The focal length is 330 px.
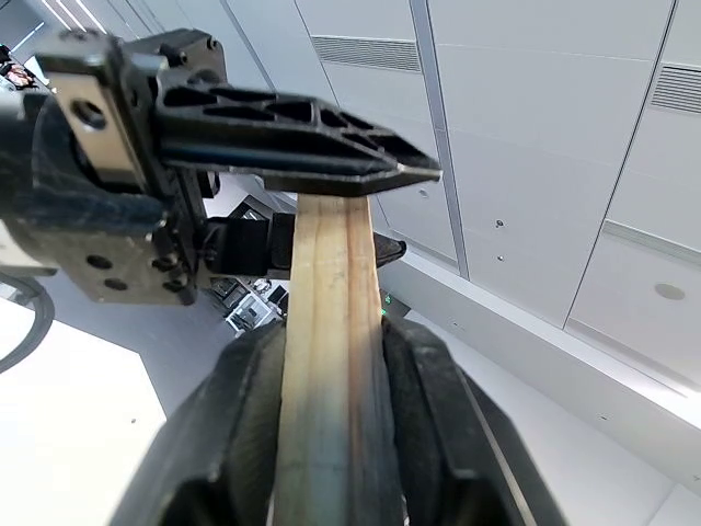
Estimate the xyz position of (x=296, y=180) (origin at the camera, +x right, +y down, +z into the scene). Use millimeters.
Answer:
(-15, -32, 97)

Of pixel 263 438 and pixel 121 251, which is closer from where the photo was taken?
pixel 263 438

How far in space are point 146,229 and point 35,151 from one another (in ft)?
0.128

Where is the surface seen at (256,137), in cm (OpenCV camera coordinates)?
(-2.4, -4.1, 9.0)

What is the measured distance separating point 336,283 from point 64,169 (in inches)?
3.48

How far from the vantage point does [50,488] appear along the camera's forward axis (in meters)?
0.361

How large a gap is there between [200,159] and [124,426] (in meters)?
0.585

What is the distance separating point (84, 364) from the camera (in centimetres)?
57.7

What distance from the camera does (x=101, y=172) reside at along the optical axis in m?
0.097

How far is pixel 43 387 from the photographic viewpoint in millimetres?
471

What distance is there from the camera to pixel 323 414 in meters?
0.077

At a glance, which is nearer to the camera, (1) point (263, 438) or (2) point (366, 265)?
(1) point (263, 438)

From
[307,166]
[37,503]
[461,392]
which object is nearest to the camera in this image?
[461,392]

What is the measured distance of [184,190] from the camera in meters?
0.117

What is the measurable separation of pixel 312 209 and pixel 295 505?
82 mm

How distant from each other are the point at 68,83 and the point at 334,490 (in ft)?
0.371

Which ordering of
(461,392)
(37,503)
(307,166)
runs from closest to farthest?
(461,392) → (307,166) → (37,503)

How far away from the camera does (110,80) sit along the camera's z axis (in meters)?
0.081

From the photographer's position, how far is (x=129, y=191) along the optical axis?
100 mm

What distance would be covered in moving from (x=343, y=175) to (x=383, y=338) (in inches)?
1.89

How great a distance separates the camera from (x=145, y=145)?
0.305 feet

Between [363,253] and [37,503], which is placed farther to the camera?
[37,503]

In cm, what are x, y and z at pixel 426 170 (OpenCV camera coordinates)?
(2.5, -3.7, 10.3)
